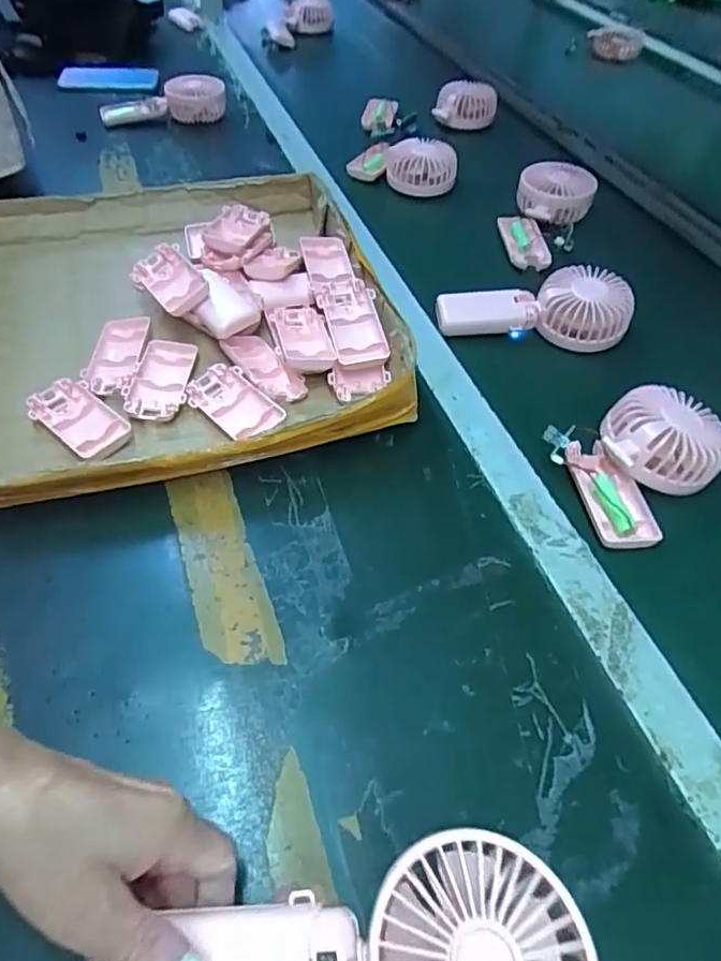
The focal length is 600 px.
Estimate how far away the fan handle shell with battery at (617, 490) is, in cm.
46.2
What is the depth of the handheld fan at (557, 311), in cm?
58.0
